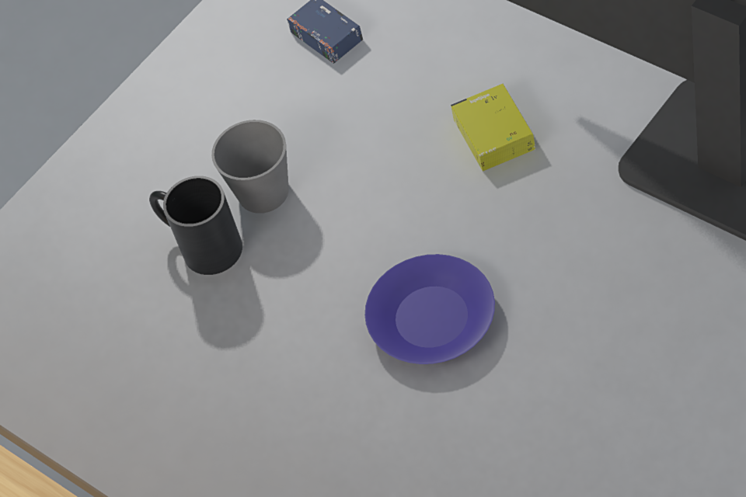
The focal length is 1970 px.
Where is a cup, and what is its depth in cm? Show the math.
Position in the image: (253, 164)
Endpoints: (232, 125), (283, 201)
Size in the image = √((283 - 232)² + (201 - 125)²) = 92 px
True size ≈ 10.5 cm
Distance = focal length × true size / size in the image = 1970 × 10.5 / 92 = 224.8 cm
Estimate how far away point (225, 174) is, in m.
2.21
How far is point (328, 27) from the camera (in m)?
2.38
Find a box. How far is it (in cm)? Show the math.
Position in the image: (493, 126)
Endpoints: (465, 140), (520, 113)
Size in the image = √((520 - 465)² + (140 - 113)²) = 61 px
True size ≈ 7.0 cm
Distance = focal length × true size / size in the image = 1970 × 7.0 / 61 = 226.1 cm
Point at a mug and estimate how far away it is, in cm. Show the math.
Position in the image: (200, 224)
Endpoints: (180, 181), (218, 273)
Size in the image = √((218 - 180)² + (273 - 181)²) = 100 px
True size ≈ 11.3 cm
Distance = focal length × true size / size in the image = 1970 × 11.3 / 100 = 222.6 cm
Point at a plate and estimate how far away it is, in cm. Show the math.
Position in the image: (430, 309)
Endpoints: (367, 329), (491, 288)
Size in the image = √((491 - 367)² + (329 - 288)²) = 131 px
True size ≈ 14.2 cm
Distance = focal length × true size / size in the image = 1970 × 14.2 / 131 = 213.5 cm
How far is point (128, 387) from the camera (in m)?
2.16
